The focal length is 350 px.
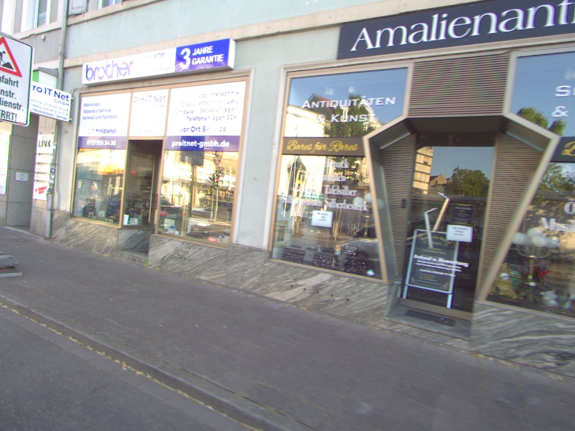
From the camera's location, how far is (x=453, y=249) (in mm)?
5270

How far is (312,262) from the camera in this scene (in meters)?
5.89

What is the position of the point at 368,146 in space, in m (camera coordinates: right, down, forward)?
(1.06, -0.87, 4.71)

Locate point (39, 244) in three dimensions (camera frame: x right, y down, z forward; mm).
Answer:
(-5375, 613, 7514)

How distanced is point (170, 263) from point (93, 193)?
359 centimetres

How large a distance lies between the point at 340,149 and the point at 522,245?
252 centimetres

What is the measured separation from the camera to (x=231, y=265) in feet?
18.2

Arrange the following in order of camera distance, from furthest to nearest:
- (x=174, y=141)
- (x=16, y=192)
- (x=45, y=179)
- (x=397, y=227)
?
1. (x=16, y=192)
2. (x=45, y=179)
3. (x=174, y=141)
4. (x=397, y=227)

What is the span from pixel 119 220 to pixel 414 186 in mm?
5529

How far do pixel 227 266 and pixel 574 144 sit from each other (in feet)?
15.1

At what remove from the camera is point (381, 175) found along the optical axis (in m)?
5.29

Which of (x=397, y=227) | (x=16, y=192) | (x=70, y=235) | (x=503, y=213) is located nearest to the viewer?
(x=503, y=213)

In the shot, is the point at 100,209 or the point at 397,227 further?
the point at 100,209

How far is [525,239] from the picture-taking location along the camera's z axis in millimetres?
4383

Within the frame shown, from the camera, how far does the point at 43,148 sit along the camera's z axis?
27.7ft

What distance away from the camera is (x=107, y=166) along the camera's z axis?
9.00 metres

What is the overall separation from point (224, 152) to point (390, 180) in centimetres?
270

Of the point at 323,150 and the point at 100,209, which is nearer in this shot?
the point at 323,150

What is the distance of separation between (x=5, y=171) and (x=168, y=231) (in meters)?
6.08

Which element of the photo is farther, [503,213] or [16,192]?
[16,192]

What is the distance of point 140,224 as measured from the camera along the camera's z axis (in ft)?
25.7

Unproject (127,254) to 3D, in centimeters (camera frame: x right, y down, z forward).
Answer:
(-313, 73, 684)

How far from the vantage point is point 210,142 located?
5.99 meters
